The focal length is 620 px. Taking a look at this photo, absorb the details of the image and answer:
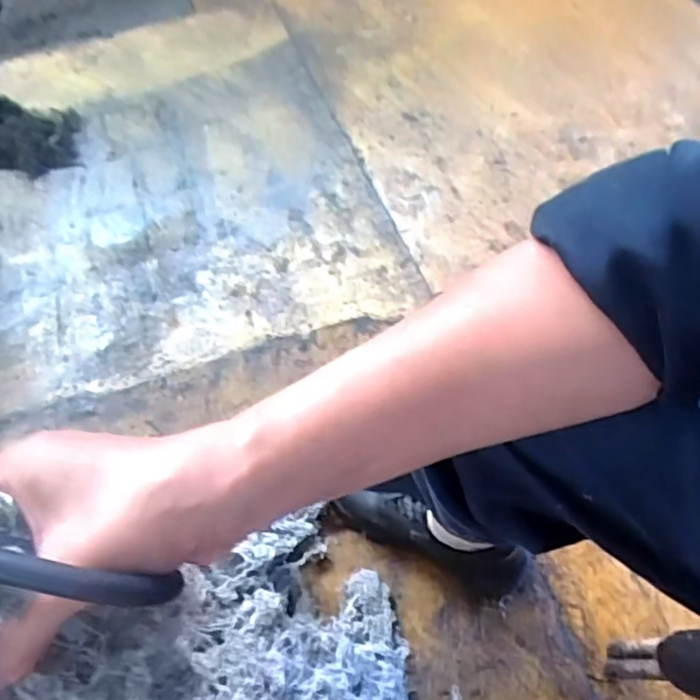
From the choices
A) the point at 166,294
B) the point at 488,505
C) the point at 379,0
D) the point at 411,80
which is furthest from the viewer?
the point at 379,0

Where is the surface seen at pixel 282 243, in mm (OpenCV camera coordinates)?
(-115, -180, 1041)

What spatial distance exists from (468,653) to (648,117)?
3.074 ft

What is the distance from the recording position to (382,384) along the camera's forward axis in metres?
0.26

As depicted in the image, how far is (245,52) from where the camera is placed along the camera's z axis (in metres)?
1.49

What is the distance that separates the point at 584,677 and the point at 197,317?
2.280 feet

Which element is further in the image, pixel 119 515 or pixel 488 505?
pixel 488 505

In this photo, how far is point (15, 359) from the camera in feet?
3.13

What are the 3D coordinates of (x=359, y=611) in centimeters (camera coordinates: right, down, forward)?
(1.0, 29.4, 71.4)

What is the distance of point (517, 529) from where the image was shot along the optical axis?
1.315ft

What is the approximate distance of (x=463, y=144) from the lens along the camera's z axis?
1.12 m

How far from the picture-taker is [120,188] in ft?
3.85

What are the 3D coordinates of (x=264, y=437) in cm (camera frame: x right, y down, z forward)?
(-3.4, 3.4, 24.5)

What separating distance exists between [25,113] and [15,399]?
0.68 m

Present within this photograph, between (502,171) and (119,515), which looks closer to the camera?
(119,515)

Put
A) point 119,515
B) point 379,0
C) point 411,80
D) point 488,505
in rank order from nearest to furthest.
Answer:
point 119,515
point 488,505
point 411,80
point 379,0

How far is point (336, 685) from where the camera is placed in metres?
0.58

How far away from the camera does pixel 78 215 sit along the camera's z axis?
3.721 feet

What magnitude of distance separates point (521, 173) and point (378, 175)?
0.817 ft

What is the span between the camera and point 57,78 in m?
1.40

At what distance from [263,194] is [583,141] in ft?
1.90

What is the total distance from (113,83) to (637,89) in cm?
110.6

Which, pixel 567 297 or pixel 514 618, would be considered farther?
pixel 514 618
